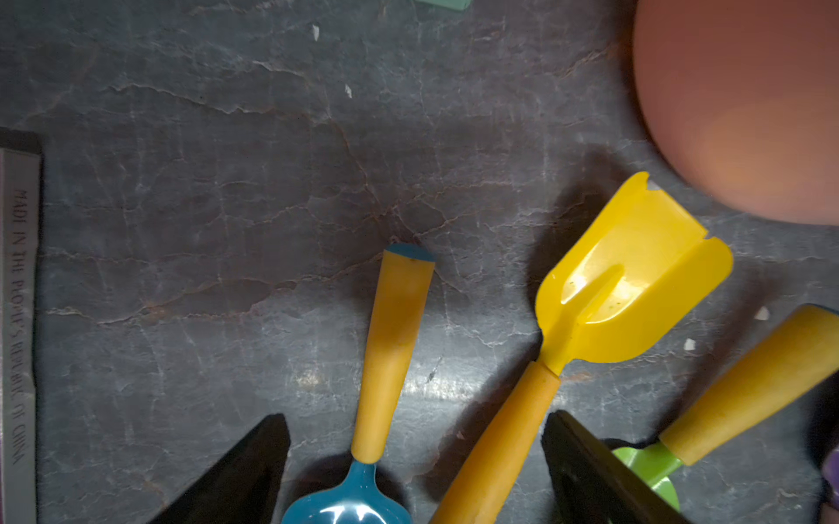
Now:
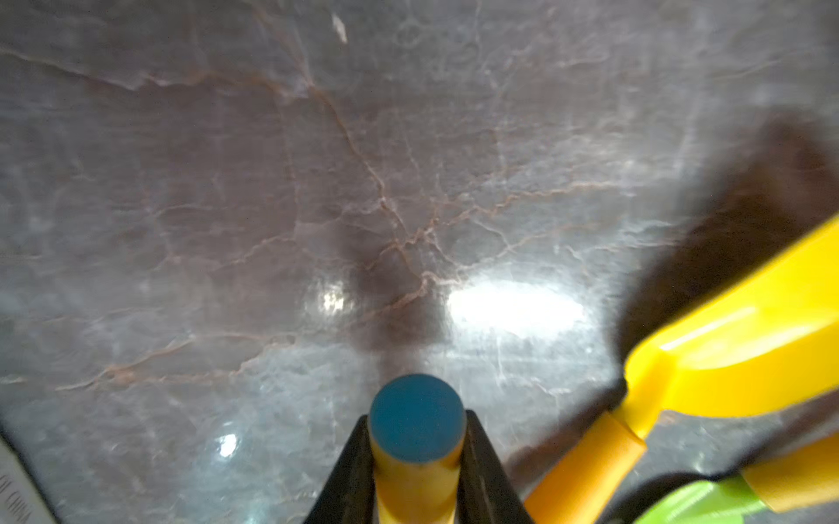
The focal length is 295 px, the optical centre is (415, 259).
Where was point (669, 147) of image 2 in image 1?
[536, 163]
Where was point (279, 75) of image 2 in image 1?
[312, 111]
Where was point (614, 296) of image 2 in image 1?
[521, 261]
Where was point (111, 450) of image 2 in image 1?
[120, 391]
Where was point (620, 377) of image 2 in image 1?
[538, 331]
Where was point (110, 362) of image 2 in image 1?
[150, 299]
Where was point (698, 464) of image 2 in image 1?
[623, 430]
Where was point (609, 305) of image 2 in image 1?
[519, 268]
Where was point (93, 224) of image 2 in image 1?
[177, 190]
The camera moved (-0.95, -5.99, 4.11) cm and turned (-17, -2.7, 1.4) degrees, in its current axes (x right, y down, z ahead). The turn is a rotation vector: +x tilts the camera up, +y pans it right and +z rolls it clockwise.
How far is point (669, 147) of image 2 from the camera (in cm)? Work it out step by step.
Match in image 1: (536, 163)
Lens distortion: small
With the camera's turn undone = (536, 163) rotated by (17, 2.7, -1.4) degrees = (570, 44)
Parallax in y = 44 - 147 = -103 px
Pixels from centre = 44 - 259 = -215 px
Depth = (focal length * move down - pixels from centre * move ahead) / parallax = (295 * (-5.99) - (-215) * 4.11) / (-103) = (-1767.05 - (-883.65)) / (-103) = -883.4 / (-103) = 8.6 cm
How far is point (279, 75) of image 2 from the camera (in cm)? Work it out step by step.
Match in image 1: (312, 111)
Lens distortion: small, but non-square pixels can throw off triangulation
Depth by eye ≈ 8.0 cm
